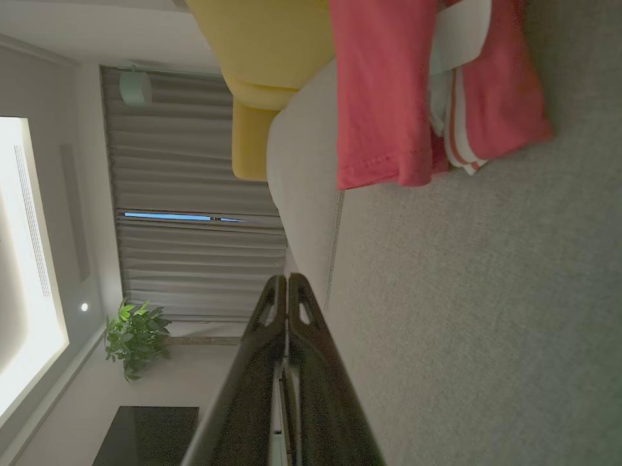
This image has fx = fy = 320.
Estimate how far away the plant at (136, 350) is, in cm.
333.3
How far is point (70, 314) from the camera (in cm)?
350.4
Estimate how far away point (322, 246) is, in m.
0.631
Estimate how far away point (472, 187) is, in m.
0.162
